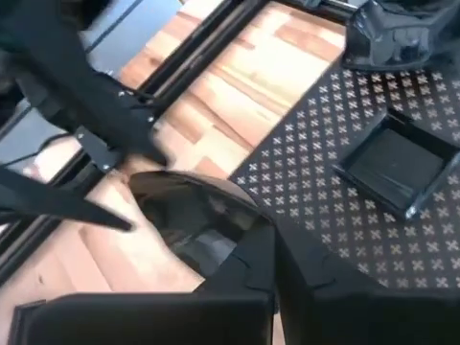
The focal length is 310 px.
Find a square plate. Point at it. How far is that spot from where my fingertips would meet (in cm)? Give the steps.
Where the fingertips would meet: at (273, 228), depth ≈ 10.9 cm
Square plate: at (402, 159), depth ≈ 21.8 cm
Forward = object depth − fingertip depth = 21.8 − 10.9 = 10.9 cm
Right of the fingertips ≈ 10.1 cm
Down from the fingertips ≈ -2.9 cm
Straight-line distance = √(forward² + right² + down²) = √(10.9² + 10.1² + (-2.9)²) = 15.1 cm
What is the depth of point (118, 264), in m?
0.45
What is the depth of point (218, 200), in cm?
12.9
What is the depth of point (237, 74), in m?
0.52
